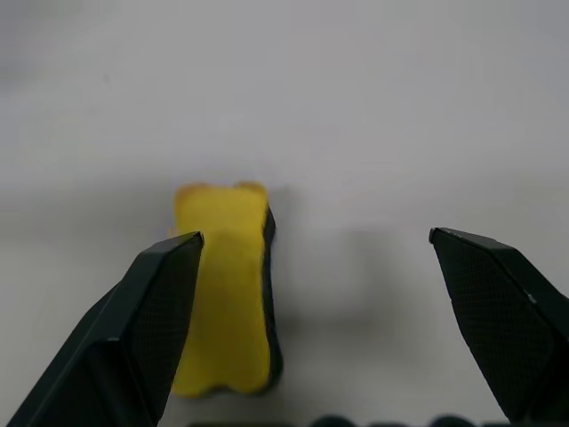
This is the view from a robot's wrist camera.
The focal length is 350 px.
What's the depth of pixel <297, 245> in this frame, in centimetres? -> approx. 13.7cm
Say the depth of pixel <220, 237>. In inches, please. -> approx. 4.7in
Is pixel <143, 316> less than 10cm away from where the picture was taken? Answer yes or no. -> yes
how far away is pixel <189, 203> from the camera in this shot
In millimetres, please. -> approx. 123mm
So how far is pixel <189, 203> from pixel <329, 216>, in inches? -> approx. 2.2in
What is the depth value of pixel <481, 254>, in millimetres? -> approx. 78mm
